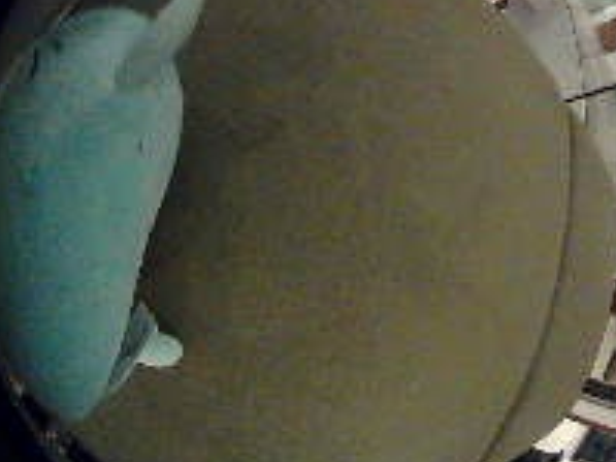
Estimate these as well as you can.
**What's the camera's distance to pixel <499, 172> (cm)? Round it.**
16 centimetres

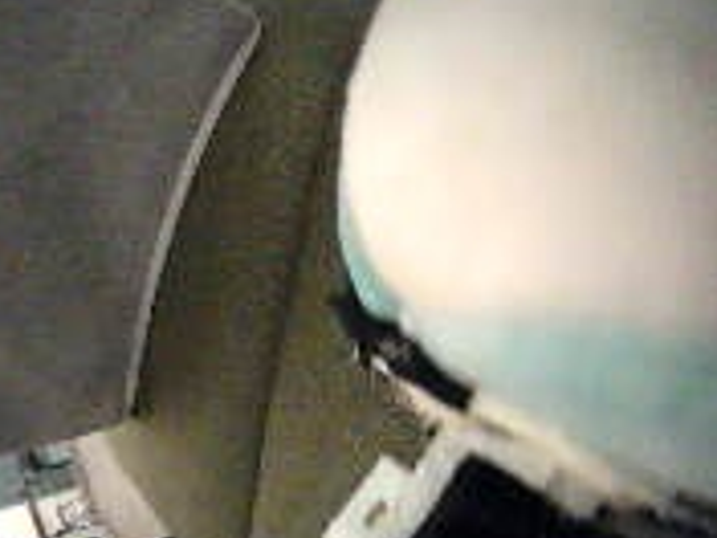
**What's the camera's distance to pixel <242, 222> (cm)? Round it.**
16 centimetres

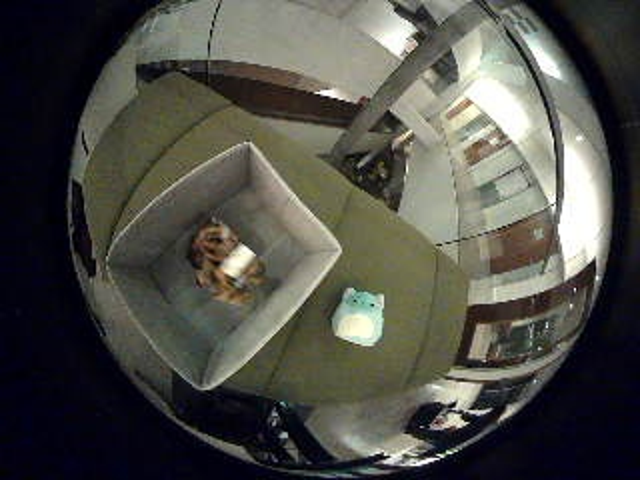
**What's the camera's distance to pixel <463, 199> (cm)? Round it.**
242 centimetres

